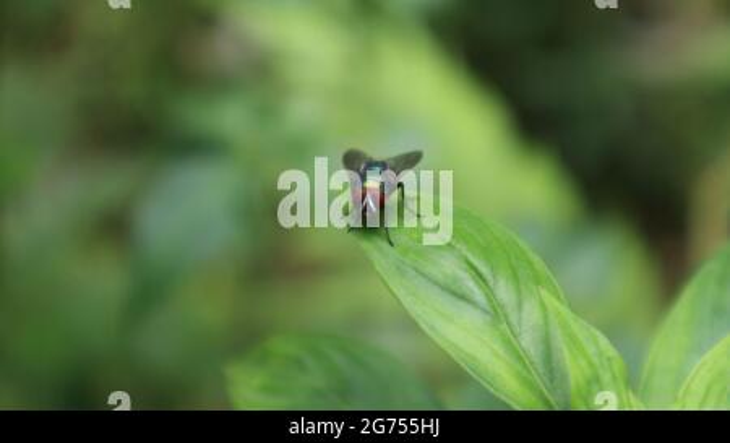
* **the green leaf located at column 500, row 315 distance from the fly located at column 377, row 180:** 1.1 inches
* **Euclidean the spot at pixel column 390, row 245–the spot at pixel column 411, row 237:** 0.1 inches
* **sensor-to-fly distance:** 6.9 inches
